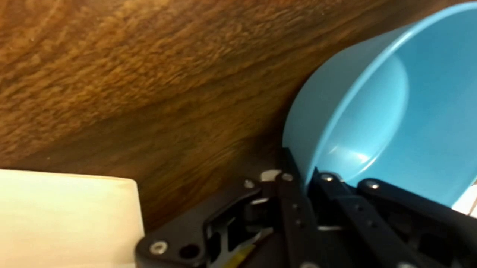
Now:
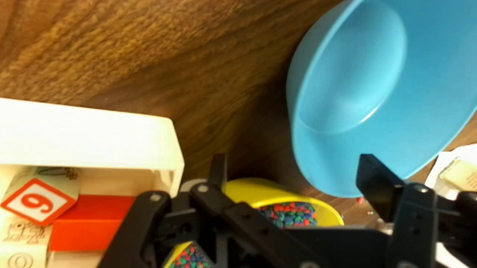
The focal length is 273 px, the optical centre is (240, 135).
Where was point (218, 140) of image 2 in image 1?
[193, 201]
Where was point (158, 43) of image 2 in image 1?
[124, 90]
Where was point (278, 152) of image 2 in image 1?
hidden
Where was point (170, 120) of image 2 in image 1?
[133, 181]
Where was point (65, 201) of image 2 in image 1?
out of view
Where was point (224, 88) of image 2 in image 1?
[205, 142]
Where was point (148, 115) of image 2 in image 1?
[106, 176]
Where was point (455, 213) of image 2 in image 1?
on the gripper
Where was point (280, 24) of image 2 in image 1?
[273, 72]
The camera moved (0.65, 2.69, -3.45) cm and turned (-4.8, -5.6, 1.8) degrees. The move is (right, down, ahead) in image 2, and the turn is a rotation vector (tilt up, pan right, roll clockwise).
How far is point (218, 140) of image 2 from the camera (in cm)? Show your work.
In image 1: (193, 201)
Lens distortion: small
Without the rotation = (193, 201) rotated by (4.8, 5.6, -1.8) degrees = (222, 178)
Disparity in y = 178 - 140 = 38 px
Pixels from centre = 178 - 135 = 43 px
Depth = (focal length * move down - pixels from centre * move ahead) / disparity = (273 * 2.69 - 43 * (-3.45)) / 38 = (734.37 - (-148.35)) / 38 = 882.72 / 38 = 23.2 cm
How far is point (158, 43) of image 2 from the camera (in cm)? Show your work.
In image 1: (124, 90)
Lens distortion: small
Without the rotation = (124, 90) rotated by (4.8, 5.6, -1.8) degrees = (151, 71)
Disparity in y = 71 - 43 = 28 px
Pixels from centre = 71 - 135 = -64 px
Depth = (focal length * move down - pixels from centre * move ahead) / disparity = (273 * 2.69 - (-64) * (-3.45)) / 28 = (734.37 - 220.8) / 28 = 513.57 / 28 = 18.3 cm
